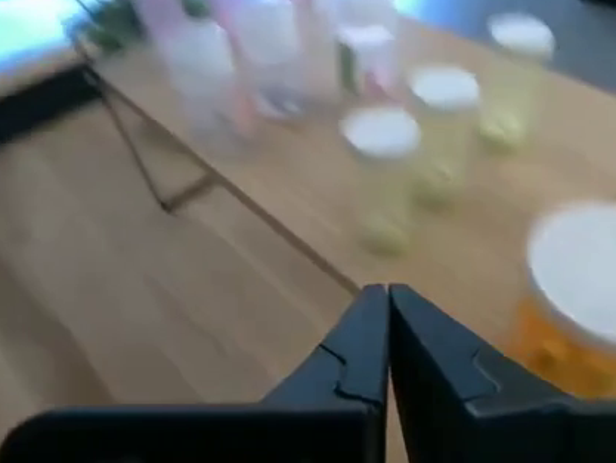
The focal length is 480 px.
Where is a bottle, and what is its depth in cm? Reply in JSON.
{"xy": [520, 34], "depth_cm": 21.9}
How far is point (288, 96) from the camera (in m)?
0.274
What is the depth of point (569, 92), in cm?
28.2
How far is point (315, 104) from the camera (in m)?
0.290
